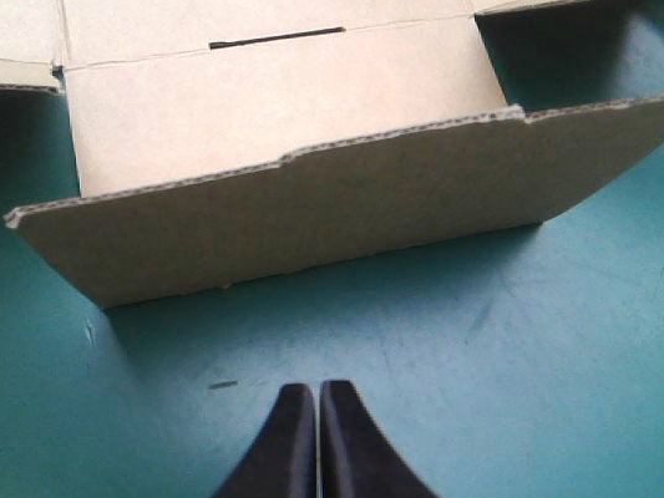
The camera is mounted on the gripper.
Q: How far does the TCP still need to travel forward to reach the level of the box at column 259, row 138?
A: 15.4 centimeters.
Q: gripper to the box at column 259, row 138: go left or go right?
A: Left.
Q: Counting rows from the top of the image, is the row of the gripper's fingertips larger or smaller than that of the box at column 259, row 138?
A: Larger.
